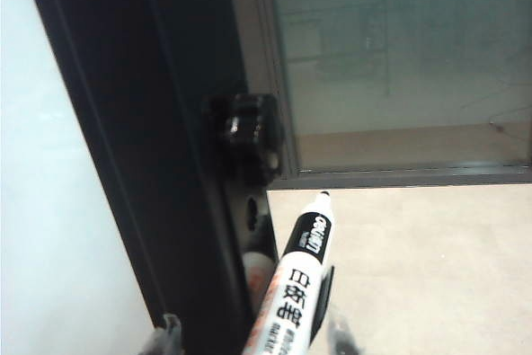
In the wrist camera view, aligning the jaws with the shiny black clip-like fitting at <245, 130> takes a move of 0.2 cm left and 4.2 cm up.
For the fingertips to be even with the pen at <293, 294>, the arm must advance 1.5 cm.
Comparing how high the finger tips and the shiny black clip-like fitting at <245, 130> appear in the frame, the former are lower.
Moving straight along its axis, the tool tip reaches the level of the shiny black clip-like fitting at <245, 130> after 1.9 cm.
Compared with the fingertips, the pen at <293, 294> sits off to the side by 0.9 cm right.
